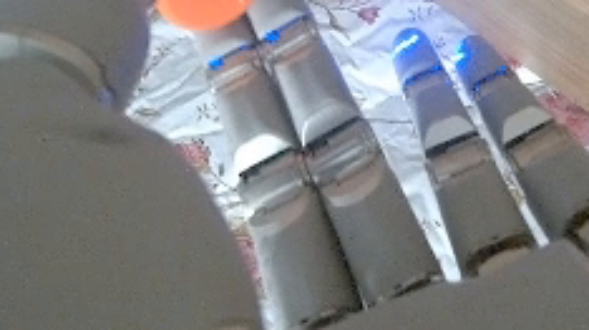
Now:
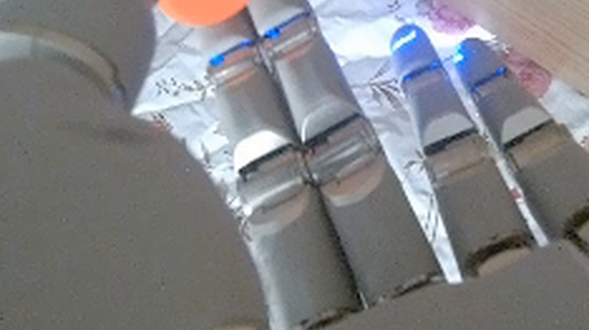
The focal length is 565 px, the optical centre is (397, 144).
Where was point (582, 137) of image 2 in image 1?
out of view
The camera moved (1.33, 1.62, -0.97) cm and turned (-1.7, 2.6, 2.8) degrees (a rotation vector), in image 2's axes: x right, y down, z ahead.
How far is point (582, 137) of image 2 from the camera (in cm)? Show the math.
Same point in image 1: out of view, so can't triangulate
Depth by eye ≈ 49.1 cm
